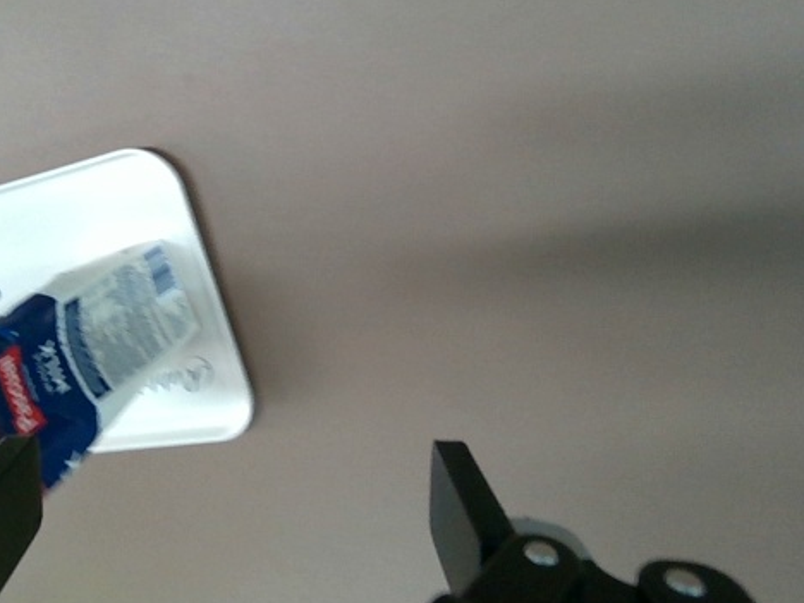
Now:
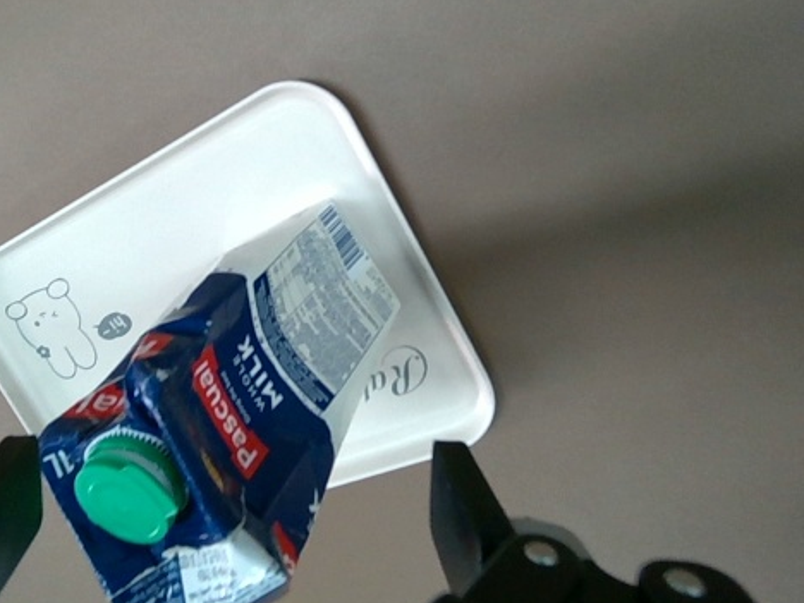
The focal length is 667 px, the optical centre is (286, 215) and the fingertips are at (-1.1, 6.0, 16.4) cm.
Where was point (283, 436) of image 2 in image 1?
[60, 413]
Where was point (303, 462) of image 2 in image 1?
[69, 433]
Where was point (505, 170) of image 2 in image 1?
[287, 248]
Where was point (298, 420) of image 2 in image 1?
[76, 403]
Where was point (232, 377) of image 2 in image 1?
[31, 367]
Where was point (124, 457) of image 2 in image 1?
out of view
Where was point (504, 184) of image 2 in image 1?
[284, 258]
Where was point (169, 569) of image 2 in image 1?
out of view
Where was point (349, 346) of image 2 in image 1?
[138, 355]
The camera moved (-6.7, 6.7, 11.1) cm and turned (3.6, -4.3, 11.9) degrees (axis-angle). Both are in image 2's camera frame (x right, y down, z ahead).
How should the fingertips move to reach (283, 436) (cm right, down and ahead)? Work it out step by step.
Same point in image 1: (60, 413)
Lens distortion: small
Corrected for the turn = (60, 413) rotated by (-3.6, 4.3, -11.9) degrees = (159, 492)
Shift in x = 159 - 283 = -124 px
Pixels from centre = 159 - 286 = -127 px
Depth = (focal length * move right - pixels from centre * move ahead) / shift = (667 * (-6.7) - (-127) * 11.1) / (-124) = (-4468.9 - (-1409.7)) / (-124) = -3059.2 / (-124) = 24.7 cm
Right of the camera = (x - centre x) * depth / focal length = (283 - 286) * 24.7 / 667 = -0.1 cm
Down from the camera = (y - centre y) * depth / focal length = (436 - 215) * 24.7 / 667 = 8.2 cm
Offset = (right, down, depth) - fingertips = (-0.1, 8.2, 24.7) - (-1.1, 6.0, 16.4) = (1.0, 2.2, 8.3) cm
Between the fingers? no
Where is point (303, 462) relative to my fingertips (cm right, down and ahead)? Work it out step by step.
Same point in image 1: (69, 433)
Lens distortion: small
Corrected for the turn = (69, 433) rotated by (-3.6, 4.3, -11.9) degrees = (172, 511)
Shift in x = 172 - 303 = -131 px
Pixels from centre = 172 - 286 = -114 px
Depth = (focal length * move right - pixels from centre * move ahead) / shift = (667 * (-6.7) - (-114) * 11.1) / (-131) = (-4468.9 - (-1265.4)) / (-131) = -3203.5 / (-131) = 24.5 cm
Right of the camera = (x - centre x) * depth / focal length = (303 - 286) * 24.5 / 667 = 0.6 cm
Down from the camera = (y - centre y) * depth / focal length = (462 - 215) * 24.5 / 667 = 9.1 cm
Offset = (right, down, depth) - fingertips = (0.6, 9.1, 24.5) - (-1.1, 6.0, 16.4) = (1.7, 3.1, 8.1) cm
Between the fingers? no
